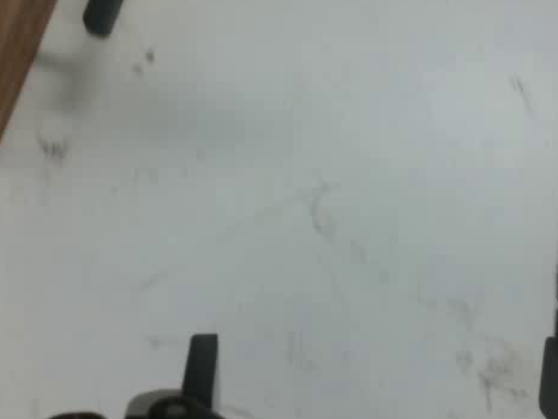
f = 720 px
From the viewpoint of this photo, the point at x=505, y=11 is 19.3in away.
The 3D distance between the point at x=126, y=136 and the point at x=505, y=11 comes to 10.3in.
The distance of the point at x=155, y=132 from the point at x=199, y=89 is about 1.6in.
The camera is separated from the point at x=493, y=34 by 19.2in.
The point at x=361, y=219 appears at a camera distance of 17.8in.
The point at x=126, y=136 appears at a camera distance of 17.8in.
